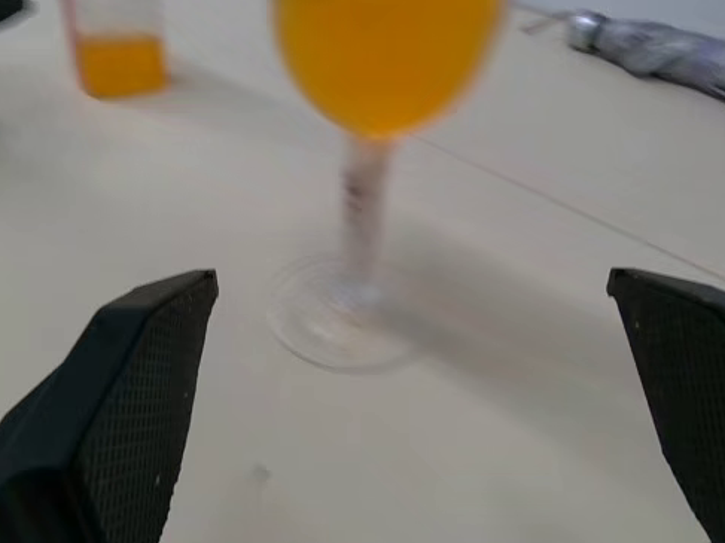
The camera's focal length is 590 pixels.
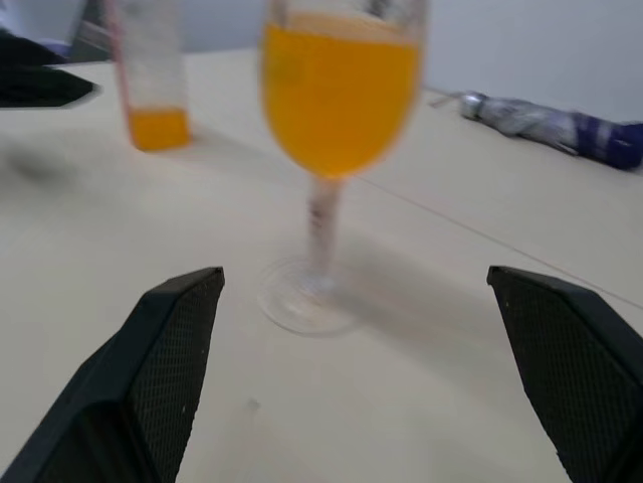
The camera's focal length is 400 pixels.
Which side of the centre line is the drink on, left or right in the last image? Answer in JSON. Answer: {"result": "left"}
